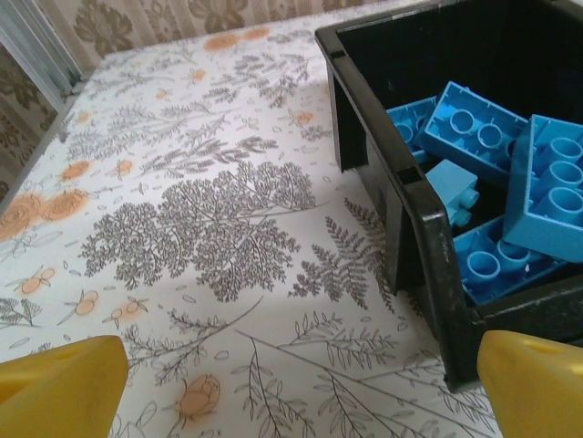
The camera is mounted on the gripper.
Input: How much distance separates the camera from pixel x=559, y=27? Round it.
Output: 17cm.
Input: If I drew a straight line from pixel x=218, y=245 to the black container near x=414, y=206, how long would it be? Round it.
Output: 13cm.
Input: how far apart pixel x=559, y=27 and pixel x=287, y=78
Round it.
Output: 20cm.
Input: Which would the camera see as farther away: the black container near x=414, y=206 or pixel x=283, y=265?
Output: Pixel x=283, y=265.
Input: What is the distance between the camera and pixel x=287, y=78? Round it.
Output: 32cm.
Input: Please compare pixel x=525, y=46 and pixel x=13, y=151 and say which is nearer to the camera.
Output: Pixel x=525, y=46.
Input: Depth to pixel x=66, y=223, please. Round it.
Output: 25cm.
Input: What is the depth value of pixel x=218, y=245? Round it.
Output: 21cm.
